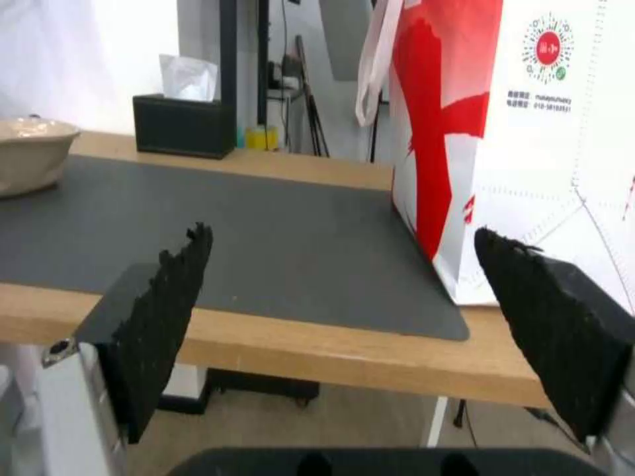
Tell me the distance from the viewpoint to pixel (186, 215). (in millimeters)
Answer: about 474 mm
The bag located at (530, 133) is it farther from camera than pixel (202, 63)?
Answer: no
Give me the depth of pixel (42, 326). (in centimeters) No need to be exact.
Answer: about 28 cm
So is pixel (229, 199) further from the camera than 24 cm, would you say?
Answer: yes
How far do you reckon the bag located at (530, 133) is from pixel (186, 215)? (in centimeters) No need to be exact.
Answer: about 43 cm
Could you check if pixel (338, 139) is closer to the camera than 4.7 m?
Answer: yes
